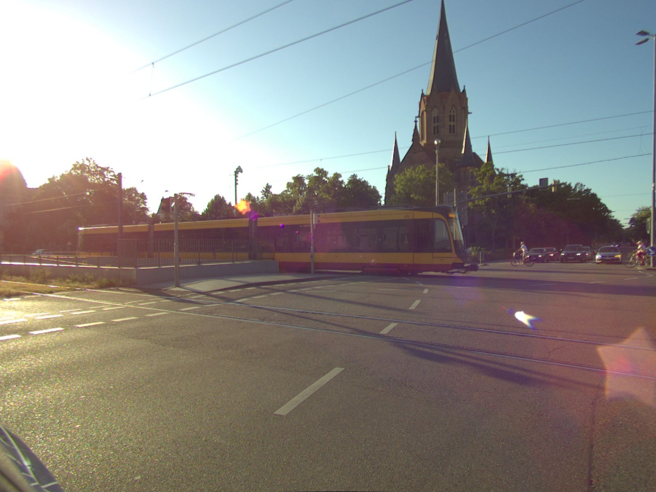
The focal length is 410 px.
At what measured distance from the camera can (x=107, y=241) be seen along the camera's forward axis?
35750mm

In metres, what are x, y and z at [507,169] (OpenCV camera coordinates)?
(22.97, -9.55, 51.57)

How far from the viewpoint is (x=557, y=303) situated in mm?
9518

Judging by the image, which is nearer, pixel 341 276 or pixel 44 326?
pixel 44 326

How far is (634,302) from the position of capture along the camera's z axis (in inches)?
369

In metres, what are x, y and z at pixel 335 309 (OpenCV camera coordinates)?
(0.19, 1.43, 9.54)

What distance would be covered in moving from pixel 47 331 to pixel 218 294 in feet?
18.1

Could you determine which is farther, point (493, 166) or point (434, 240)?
point (493, 166)

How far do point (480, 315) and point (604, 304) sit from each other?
3.37 metres

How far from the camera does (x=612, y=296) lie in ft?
36.0

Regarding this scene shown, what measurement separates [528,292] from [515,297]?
5.41ft

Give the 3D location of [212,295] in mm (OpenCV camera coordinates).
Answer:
(-3530, 1495, 12760)

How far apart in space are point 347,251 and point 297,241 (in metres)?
3.39

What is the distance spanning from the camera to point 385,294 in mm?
11914

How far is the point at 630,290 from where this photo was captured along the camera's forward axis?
12.3 meters

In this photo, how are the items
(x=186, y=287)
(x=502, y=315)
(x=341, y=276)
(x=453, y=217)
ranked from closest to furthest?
(x=502, y=315) → (x=186, y=287) → (x=453, y=217) → (x=341, y=276)

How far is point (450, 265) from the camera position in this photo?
18.5 m

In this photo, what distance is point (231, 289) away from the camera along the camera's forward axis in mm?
14102

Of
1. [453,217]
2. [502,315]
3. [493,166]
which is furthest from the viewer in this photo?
[493,166]

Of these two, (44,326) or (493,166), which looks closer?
(44,326)

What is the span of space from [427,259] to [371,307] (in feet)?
33.4

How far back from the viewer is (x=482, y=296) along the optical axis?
10.8 metres

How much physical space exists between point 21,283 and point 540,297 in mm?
21685
